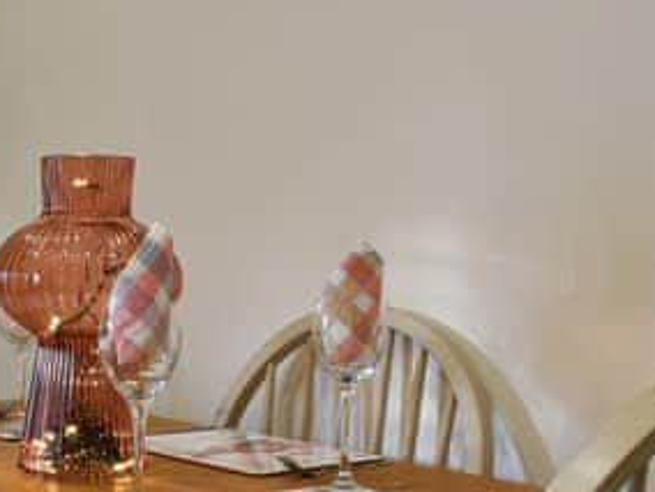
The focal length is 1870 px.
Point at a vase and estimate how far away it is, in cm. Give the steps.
Pixel: (70, 312)
Endpoints: (68, 476), (74, 155)
Apparent span = sqrt((74 - 68)^2 + (476 - 155)^2) = 321 px
Real span: about 36.6 cm
Distance from the camera = focal length * real span / apparent span = 1870 * 36.6 / 321 = 213.2 cm
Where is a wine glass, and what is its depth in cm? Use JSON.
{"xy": [347, 368], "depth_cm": 200.2}
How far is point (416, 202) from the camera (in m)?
2.411
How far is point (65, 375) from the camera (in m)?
2.140
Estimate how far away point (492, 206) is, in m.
2.314
